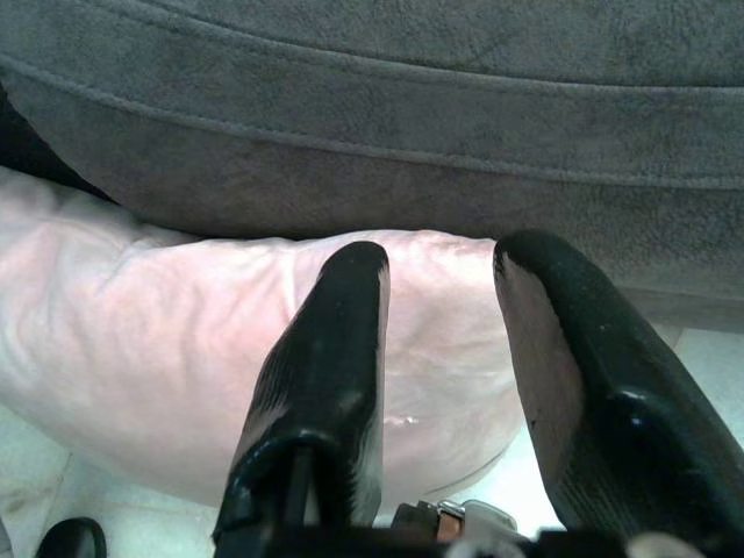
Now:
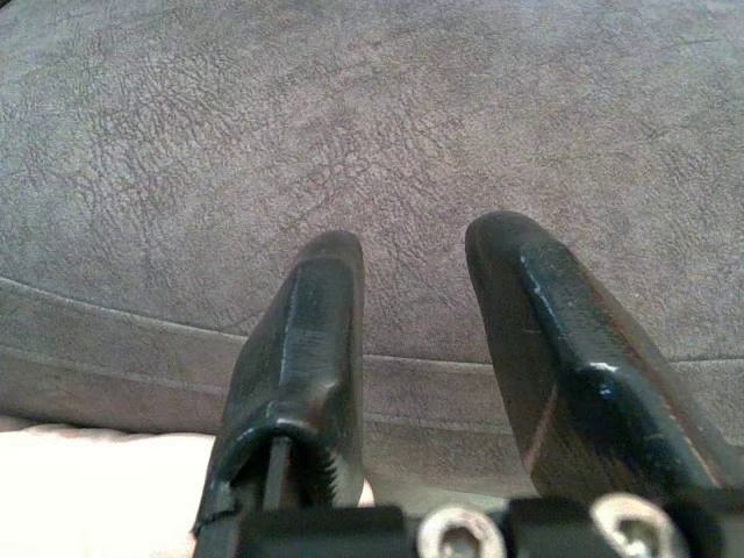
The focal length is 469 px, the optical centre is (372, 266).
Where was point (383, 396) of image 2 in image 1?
[632, 140]
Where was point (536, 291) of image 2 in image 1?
on the gripper
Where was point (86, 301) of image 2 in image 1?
[298, 43]
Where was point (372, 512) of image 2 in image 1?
on the gripper
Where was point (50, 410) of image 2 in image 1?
[223, 206]
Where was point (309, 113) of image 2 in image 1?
out of view
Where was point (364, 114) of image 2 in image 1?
out of view
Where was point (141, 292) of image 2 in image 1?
[366, 23]
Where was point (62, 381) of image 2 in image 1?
[248, 162]
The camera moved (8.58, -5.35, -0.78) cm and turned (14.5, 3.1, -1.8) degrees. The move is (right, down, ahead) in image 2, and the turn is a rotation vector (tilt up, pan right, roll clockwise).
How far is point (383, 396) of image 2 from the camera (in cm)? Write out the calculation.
Same point in image 1: (632, 140)
Lens distortion: small
Corrected for the turn = (632, 140) rotated by (-14.5, -3.1, 1.8) degrees = (594, 271)
Shift in x = 594 - 383 = 211 px
Pixels from centre = 594 - 372 = 222 px
Depth = (focal length · move right - pixels from centre · move ahead) / shift = (469 · 8.58 - 222 · (-0.78)) / 211 = (4024.02 - (-173.16)) / 211 = 4197.18 / 211 = 19.9 cm
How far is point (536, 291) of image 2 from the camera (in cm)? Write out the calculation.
Same point in image 1: it moves with the camera, so can't triangulate
Depth ≈ 6.7 cm
